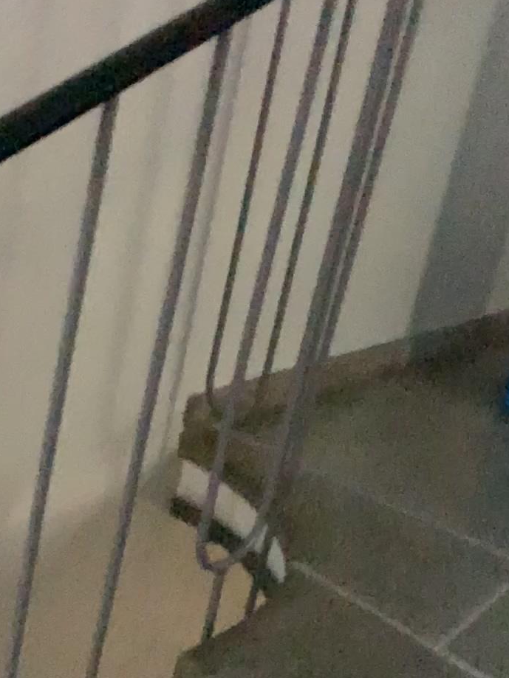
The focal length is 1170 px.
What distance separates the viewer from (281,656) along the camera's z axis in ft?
5.10

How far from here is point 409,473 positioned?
7.44 ft

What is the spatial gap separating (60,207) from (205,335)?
0.49 meters

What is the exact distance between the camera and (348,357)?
280 cm

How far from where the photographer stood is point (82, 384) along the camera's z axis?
6.65 ft

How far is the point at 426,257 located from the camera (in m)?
2.93

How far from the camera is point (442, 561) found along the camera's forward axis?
1924 mm

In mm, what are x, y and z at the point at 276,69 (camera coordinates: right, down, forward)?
(38, -468, 2102)

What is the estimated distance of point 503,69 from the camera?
120 inches

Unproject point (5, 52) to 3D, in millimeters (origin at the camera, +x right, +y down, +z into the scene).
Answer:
(-329, -375, 1576)

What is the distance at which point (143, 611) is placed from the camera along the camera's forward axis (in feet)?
7.86

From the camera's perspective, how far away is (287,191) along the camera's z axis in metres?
2.22

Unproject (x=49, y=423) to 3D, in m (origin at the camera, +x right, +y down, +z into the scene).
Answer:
(-0.22, 0.09, 1.26)
